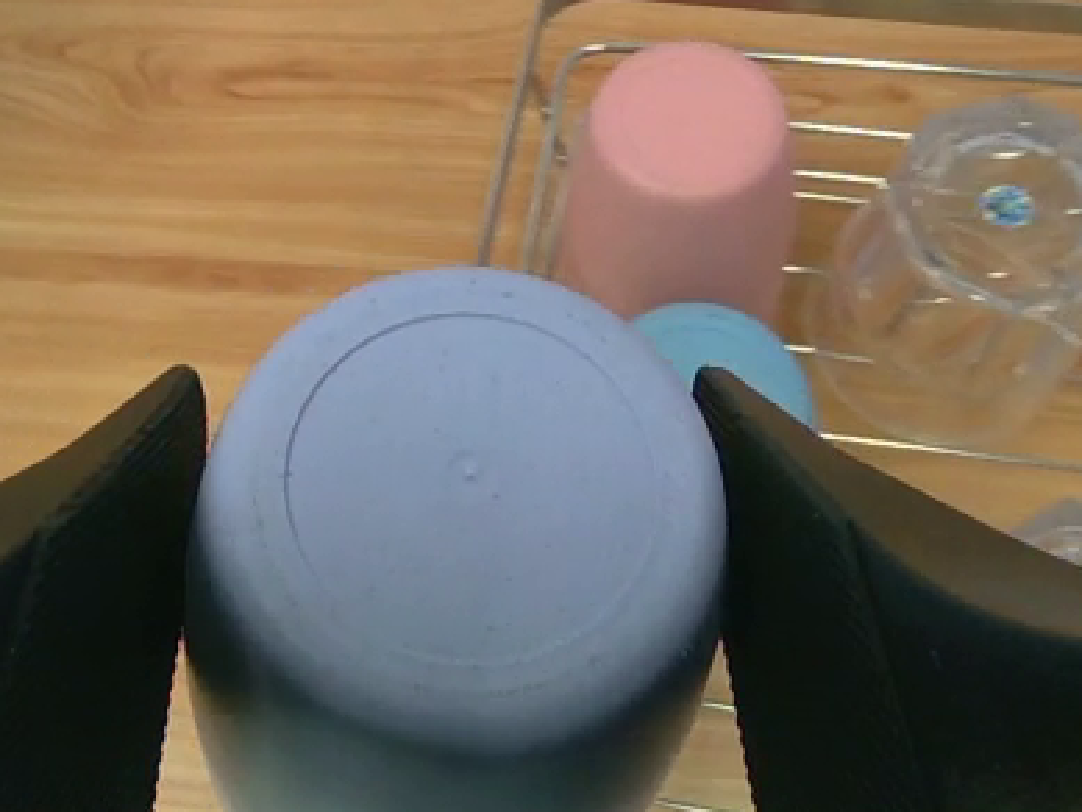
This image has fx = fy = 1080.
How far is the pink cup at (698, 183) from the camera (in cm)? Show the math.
True size ≈ 6.2 cm
Endpoints: (568, 171), (793, 192)
Apparent size = √((793 − 568)² + (192 − 171)²) = 226 px
Depth = focal length × true size ÷ apparent size = 1080 × 6.2 ÷ 226 = 29.6 cm
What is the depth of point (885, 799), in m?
0.087
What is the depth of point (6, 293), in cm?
43.8
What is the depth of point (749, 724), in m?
0.127
